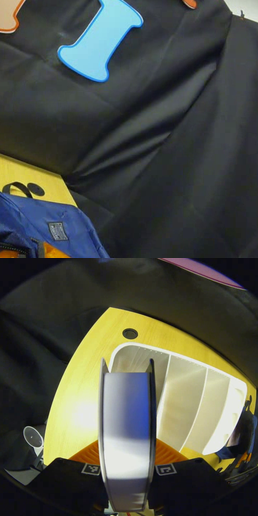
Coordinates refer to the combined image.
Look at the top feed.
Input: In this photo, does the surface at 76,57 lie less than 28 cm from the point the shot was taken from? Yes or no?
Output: no
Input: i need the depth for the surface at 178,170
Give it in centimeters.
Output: around 82.5 cm
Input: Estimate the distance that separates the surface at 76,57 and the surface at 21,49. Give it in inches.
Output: around 5.6 in
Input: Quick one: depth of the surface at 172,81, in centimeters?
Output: around 75.2 cm
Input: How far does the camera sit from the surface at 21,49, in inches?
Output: around 16.4 in
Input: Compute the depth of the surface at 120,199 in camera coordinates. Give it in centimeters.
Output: around 83.2 cm
